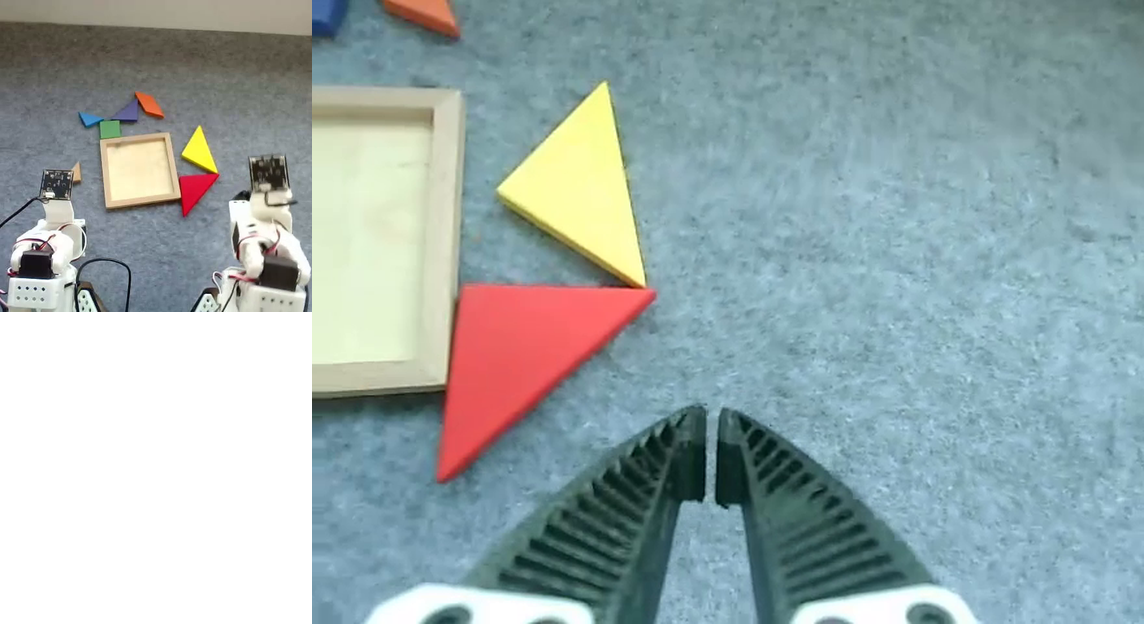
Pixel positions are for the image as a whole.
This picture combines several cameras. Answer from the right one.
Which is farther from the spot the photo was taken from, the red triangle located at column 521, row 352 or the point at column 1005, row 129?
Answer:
the point at column 1005, row 129
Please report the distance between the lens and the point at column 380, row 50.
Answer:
approximately 25 centimetres
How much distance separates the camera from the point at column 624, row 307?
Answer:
approximately 21 centimetres
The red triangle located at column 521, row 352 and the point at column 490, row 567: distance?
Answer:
approximately 13 centimetres
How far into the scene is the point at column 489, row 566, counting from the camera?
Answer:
approximately 8 centimetres
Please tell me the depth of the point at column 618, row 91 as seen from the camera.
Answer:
approximately 26 centimetres
